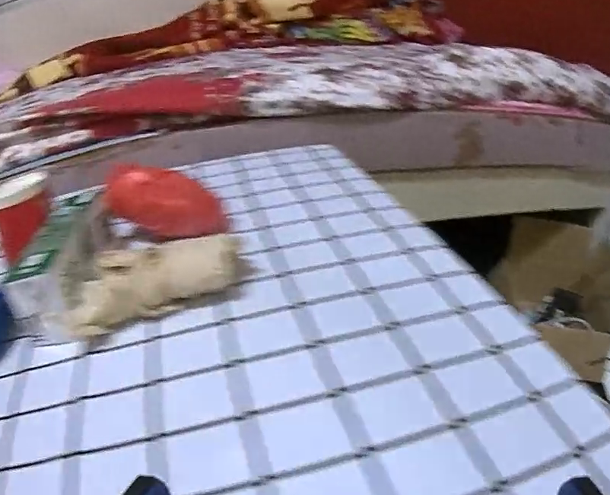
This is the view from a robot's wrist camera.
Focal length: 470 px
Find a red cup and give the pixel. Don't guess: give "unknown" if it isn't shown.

(19, 214)

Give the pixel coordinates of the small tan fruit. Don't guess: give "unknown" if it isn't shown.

unknown

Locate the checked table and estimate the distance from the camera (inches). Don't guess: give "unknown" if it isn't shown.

(297, 407), 8.3 in

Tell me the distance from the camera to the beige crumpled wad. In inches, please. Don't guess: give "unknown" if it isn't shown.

It's about 10.8 in away.

